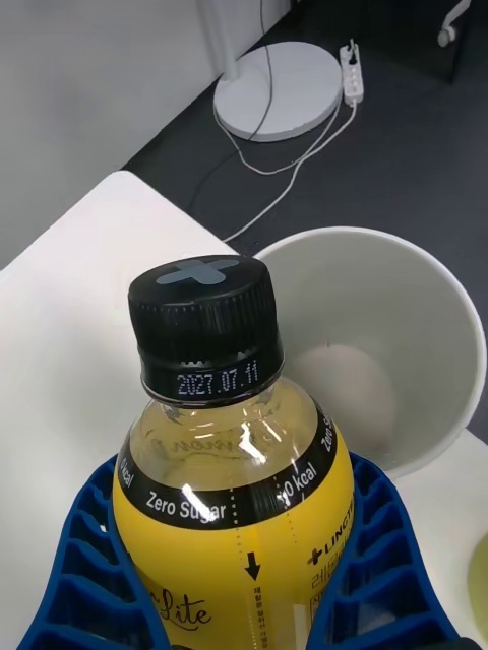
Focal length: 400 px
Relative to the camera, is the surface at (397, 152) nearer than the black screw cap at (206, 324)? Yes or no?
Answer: No
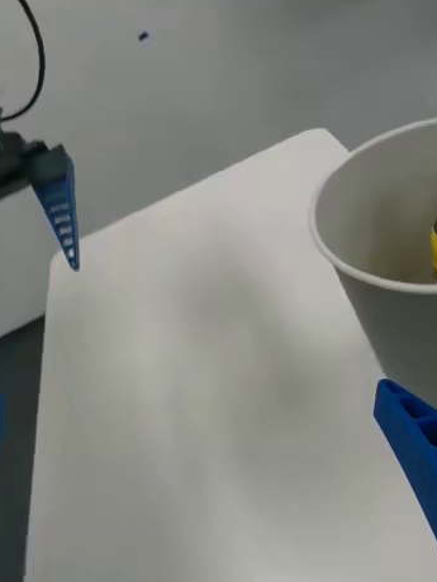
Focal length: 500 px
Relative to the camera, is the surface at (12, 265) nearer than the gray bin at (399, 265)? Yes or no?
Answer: No
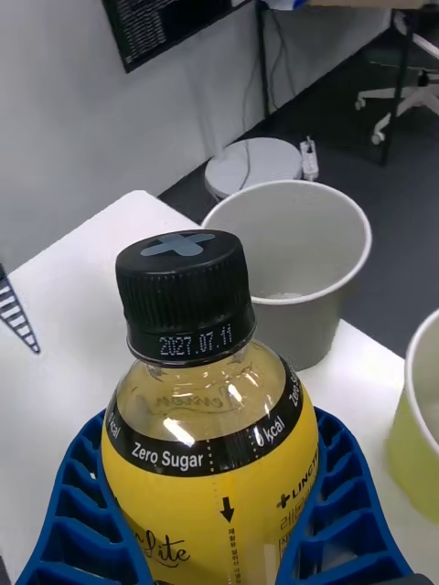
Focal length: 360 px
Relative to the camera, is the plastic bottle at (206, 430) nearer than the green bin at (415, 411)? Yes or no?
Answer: Yes
